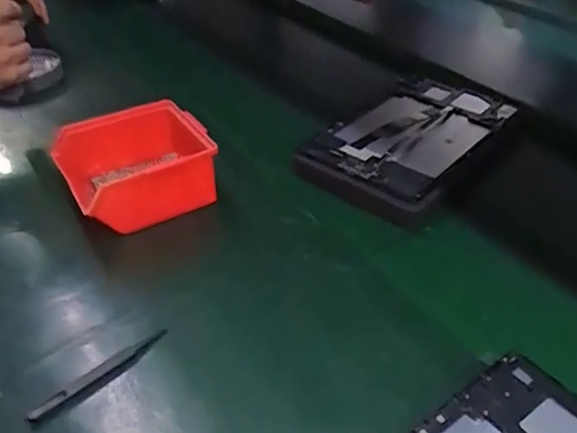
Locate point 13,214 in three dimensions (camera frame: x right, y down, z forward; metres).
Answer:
(-0.267, -0.002, 0.553)

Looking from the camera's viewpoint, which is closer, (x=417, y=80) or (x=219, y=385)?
(x=219, y=385)

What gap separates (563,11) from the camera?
1.11m

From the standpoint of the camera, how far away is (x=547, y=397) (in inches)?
14.32

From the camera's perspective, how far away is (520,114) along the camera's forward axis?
66.8 centimetres

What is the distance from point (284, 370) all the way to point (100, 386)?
0.13 m

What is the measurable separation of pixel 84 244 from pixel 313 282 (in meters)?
0.22

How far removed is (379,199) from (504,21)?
0.93 meters

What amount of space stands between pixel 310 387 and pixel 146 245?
0.703 ft

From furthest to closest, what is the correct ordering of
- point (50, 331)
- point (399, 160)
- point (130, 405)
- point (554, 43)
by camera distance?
point (554, 43) > point (399, 160) > point (50, 331) > point (130, 405)

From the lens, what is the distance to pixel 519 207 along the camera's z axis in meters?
0.61

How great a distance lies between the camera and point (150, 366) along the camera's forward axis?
41.6cm

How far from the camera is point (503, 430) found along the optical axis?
0.35m

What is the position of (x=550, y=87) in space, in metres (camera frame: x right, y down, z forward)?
(0.548, -0.270, 1.192)

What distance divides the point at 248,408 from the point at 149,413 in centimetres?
6.8

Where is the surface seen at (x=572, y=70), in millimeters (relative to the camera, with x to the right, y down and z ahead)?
(558, -288, 1121)

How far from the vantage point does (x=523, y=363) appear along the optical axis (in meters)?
0.38

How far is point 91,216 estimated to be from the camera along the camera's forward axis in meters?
0.50

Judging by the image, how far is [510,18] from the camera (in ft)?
4.12

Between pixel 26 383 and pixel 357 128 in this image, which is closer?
pixel 26 383

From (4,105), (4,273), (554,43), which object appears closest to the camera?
(4,273)

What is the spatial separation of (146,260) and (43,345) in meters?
0.11

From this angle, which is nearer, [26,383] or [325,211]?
[26,383]
